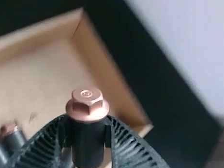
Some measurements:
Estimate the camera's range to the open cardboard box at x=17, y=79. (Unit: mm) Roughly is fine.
228 millimetres
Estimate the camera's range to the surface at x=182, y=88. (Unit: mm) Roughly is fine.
357 millimetres
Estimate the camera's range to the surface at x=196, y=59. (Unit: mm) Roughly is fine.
337 millimetres
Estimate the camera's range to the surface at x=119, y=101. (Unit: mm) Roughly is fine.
273 millimetres
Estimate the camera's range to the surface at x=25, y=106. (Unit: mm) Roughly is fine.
226 millimetres
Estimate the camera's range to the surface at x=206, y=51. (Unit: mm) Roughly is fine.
319 millimetres
